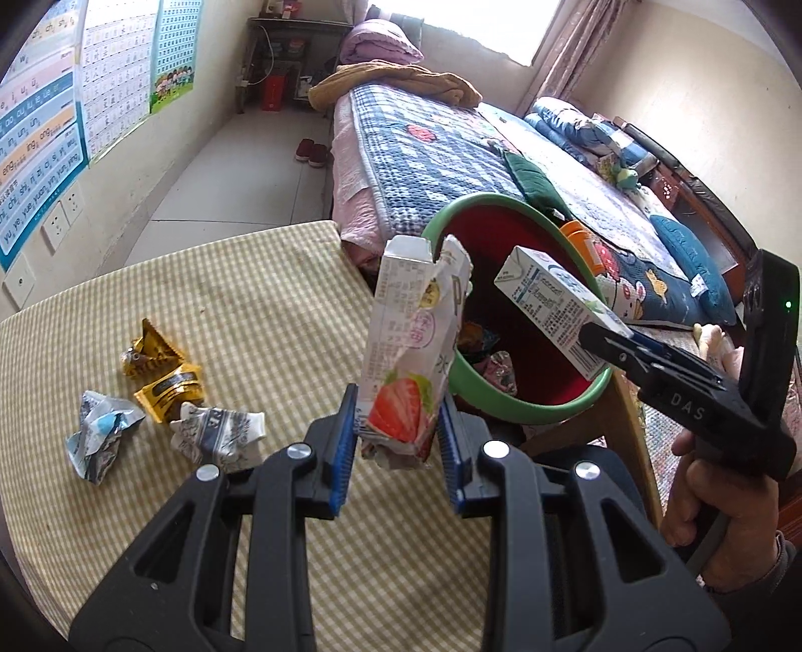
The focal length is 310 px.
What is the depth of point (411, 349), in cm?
9.3
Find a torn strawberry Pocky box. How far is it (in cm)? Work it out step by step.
Location: (416, 318)
Edge pixels: (367, 341), (454, 357)
Size in the image = sqrt((454 - 367)^2 + (357 - 341)^2) = 88 px
Real size: about 2.9 cm
Distance from the camera = focal length * real size / size in the image = 310 * 2.9 / 88 = 10.2 cm
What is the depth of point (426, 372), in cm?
9.1
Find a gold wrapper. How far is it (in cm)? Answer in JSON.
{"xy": [163, 397], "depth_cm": 17.6}
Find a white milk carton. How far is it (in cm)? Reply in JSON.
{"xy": [533, 279], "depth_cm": 20.8}
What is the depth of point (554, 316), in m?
0.196
